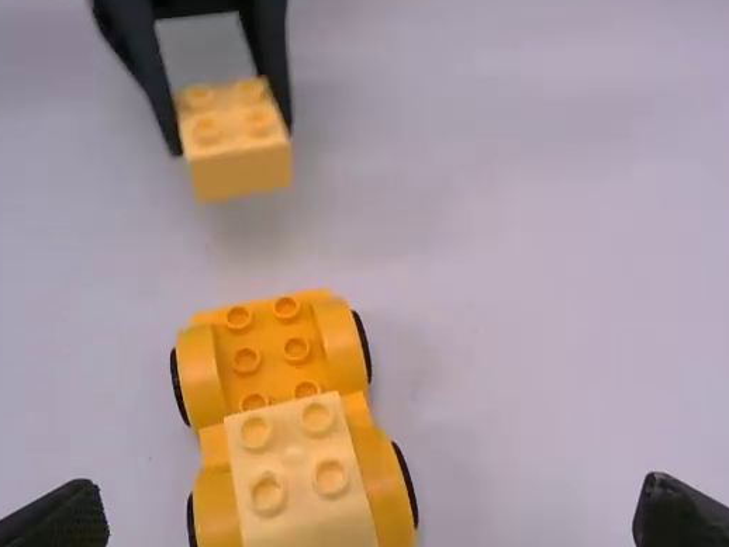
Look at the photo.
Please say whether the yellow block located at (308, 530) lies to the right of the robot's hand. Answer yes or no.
No
